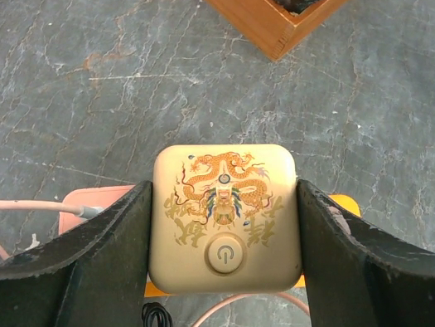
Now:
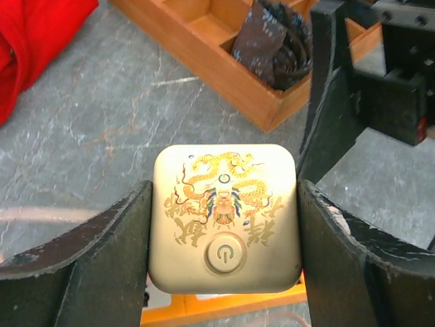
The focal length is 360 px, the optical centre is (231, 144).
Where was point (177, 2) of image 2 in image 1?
out of view
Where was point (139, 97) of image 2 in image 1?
[126, 15]
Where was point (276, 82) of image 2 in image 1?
[291, 3]
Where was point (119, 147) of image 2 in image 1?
[106, 77]
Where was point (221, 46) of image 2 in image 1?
out of view
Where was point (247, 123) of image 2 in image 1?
[252, 49]
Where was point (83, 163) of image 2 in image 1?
[64, 97]
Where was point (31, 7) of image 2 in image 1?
out of view
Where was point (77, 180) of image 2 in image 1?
[59, 118]
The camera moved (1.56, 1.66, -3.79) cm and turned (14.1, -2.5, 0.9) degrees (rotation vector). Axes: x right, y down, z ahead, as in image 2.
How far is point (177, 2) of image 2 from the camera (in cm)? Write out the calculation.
Same point in image 1: out of view, so can't triangulate
Estimated depth ≈ 39.1 cm
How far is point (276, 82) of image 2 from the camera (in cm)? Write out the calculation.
Same point in image 1: (291, 3)
Lens distortion: small
With the camera's turn undone = (291, 3) rotated by (-14.1, 2.5, -0.9) degrees = (302, 96)
Shift in x = 302 − 276 = 26 px
Pixels from centre = 302 − 231 = 71 px
Depth = (focal length × move right − pixels from centre × move ahead) ÷ shift = (360 × 1.56 − 71 × (-3.79)) ÷ 26 = (561.6 − (-269.09)) ÷ 26 = 830.69 ÷ 26 = 31.9 cm
